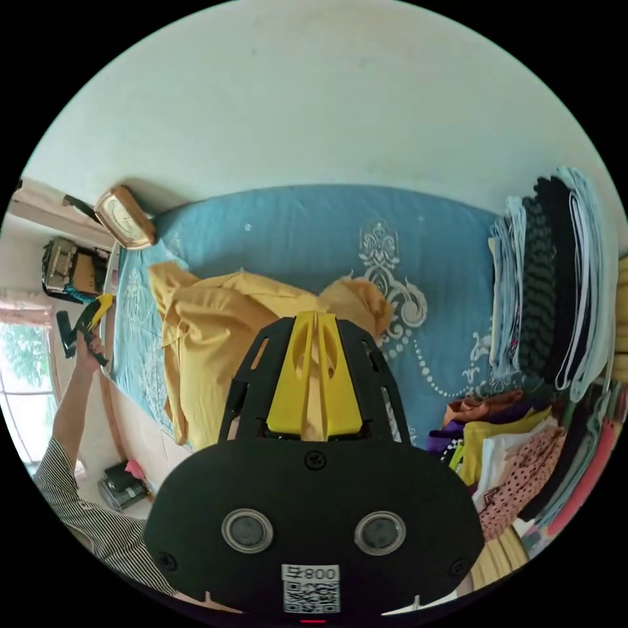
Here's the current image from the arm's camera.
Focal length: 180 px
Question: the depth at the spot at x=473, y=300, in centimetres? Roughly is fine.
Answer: The spot at x=473, y=300 appears at a camera distance of 46 centimetres.

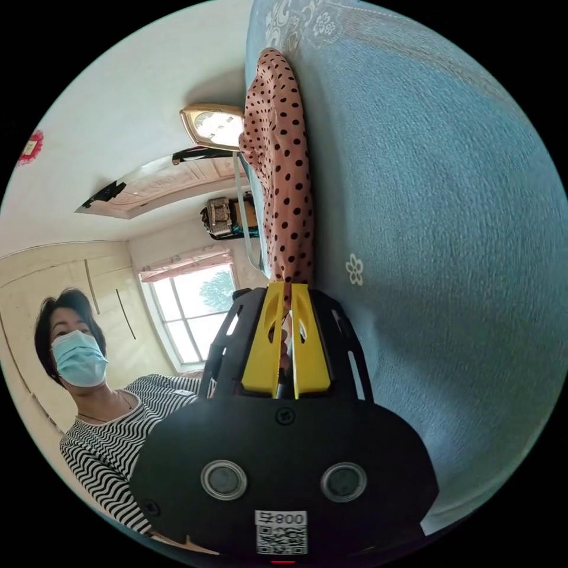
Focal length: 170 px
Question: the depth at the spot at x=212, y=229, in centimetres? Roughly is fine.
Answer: The spot at x=212, y=229 appears at a camera distance of 266 centimetres.

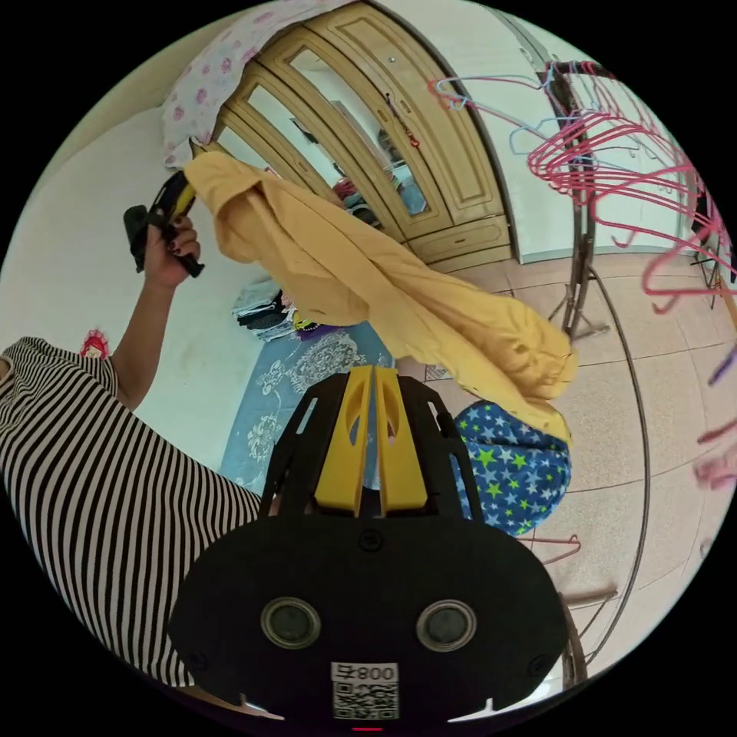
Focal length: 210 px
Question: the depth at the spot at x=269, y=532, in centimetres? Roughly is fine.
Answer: The spot at x=269, y=532 appears at a camera distance of 4 centimetres.

